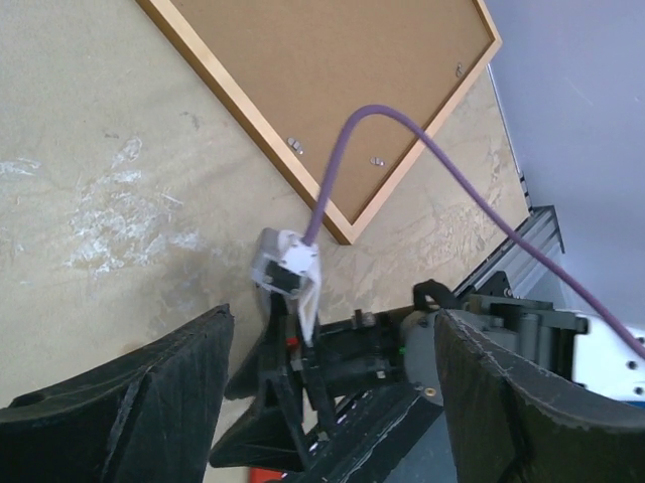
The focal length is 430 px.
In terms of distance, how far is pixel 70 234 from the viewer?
347mm

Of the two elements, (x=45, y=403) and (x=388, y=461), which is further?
(x=388, y=461)

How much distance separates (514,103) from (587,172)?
170 mm

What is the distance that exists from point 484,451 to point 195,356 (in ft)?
0.233

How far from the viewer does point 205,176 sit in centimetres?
40.7

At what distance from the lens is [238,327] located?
0.422 meters

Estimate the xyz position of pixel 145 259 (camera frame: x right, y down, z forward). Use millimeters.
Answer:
(-148, 15, 376)

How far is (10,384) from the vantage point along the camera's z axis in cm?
32.5

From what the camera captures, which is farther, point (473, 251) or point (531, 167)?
point (531, 167)

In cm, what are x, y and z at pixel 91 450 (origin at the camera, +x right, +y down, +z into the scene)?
(-3.5, 3.2, 6.8)

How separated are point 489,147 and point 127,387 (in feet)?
2.206

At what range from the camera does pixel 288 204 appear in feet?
1.495

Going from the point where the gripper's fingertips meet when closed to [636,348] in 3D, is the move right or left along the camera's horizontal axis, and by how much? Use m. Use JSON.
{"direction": "right", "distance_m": 0.210}

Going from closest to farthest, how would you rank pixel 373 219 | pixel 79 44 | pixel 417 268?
1. pixel 79 44
2. pixel 373 219
3. pixel 417 268

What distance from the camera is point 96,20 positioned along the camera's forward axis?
0.358 m

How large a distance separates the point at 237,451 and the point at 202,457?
0.761 ft

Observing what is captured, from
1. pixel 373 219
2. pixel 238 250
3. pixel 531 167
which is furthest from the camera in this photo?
pixel 531 167

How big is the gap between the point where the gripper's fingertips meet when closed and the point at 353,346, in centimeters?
17.2

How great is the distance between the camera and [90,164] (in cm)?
35.5

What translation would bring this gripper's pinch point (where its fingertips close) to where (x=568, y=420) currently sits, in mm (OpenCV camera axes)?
(30, -1, -91)

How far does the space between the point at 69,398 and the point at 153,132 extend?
34.5cm

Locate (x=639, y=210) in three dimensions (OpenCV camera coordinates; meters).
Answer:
(0.511, -0.050, 0.653)

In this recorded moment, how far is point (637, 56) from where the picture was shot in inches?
22.18

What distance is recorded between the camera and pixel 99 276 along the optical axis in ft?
1.171

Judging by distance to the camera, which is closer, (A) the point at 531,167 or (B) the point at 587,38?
(B) the point at 587,38

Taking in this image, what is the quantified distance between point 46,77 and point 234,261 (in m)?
0.204

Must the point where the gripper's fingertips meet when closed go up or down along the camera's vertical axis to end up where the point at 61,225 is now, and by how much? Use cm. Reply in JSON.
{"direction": "up", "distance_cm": 3.7}
